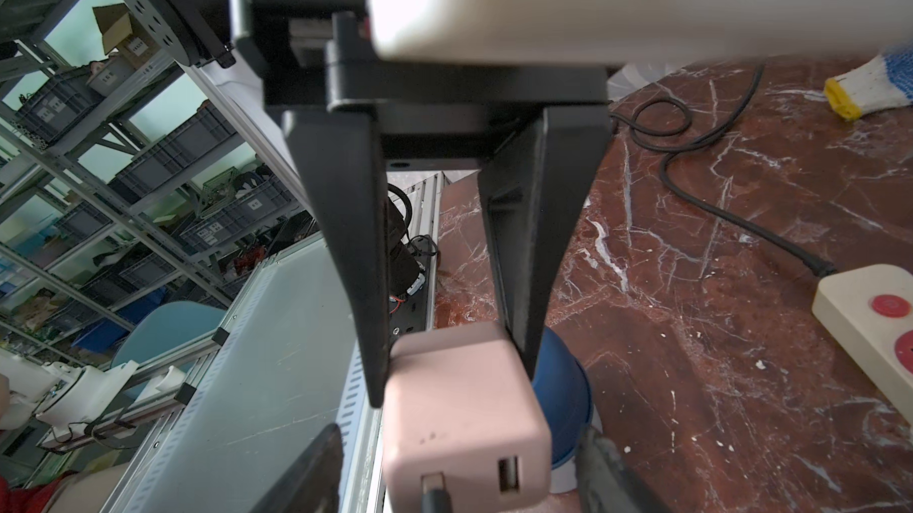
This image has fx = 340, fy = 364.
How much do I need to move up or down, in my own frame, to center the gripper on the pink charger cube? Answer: Up: 1.6 cm.
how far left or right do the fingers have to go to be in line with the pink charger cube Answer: Left: 0.1 cm.
